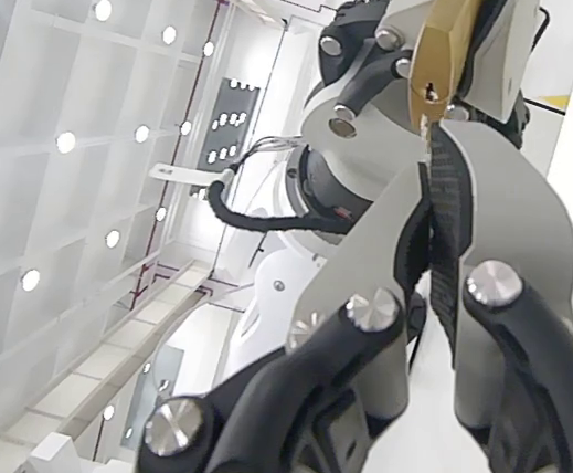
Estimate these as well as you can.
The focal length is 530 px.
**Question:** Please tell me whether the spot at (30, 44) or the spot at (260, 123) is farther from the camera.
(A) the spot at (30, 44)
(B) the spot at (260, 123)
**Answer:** B

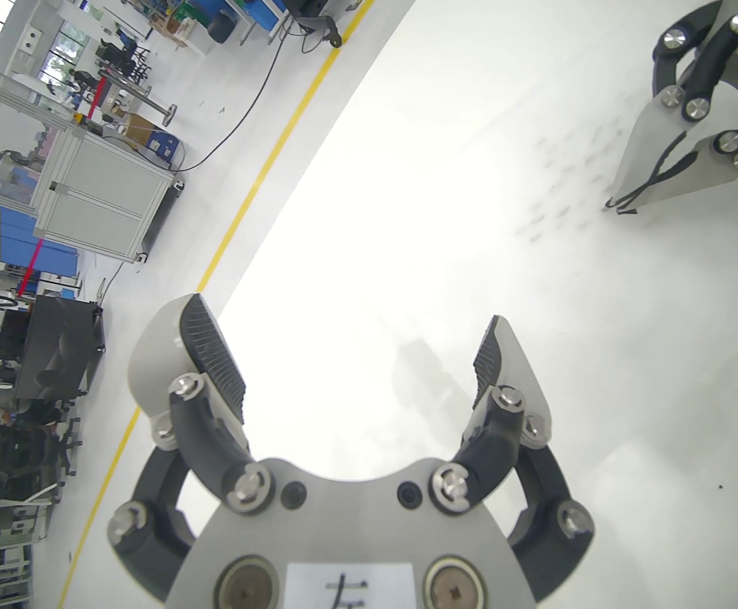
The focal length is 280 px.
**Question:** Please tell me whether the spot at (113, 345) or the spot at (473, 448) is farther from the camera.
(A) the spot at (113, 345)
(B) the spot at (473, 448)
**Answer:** A

